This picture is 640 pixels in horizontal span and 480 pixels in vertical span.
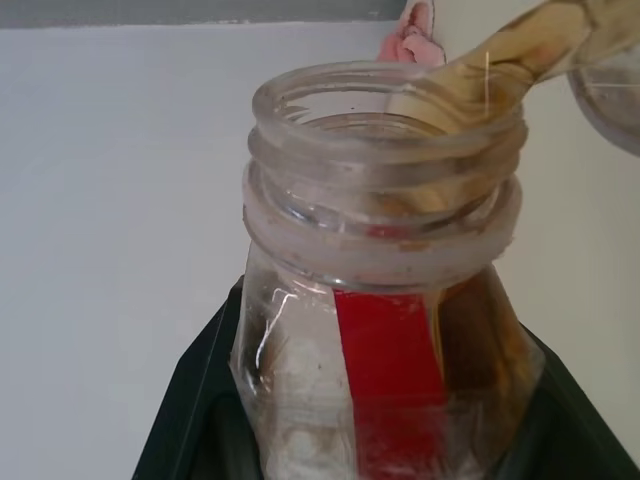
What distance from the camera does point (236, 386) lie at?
2.57 inches

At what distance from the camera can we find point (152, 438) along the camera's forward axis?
58 mm

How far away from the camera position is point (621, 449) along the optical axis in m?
0.062

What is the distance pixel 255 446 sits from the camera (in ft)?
0.201

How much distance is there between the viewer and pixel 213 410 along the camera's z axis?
61mm

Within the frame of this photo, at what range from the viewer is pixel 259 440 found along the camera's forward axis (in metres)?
0.065
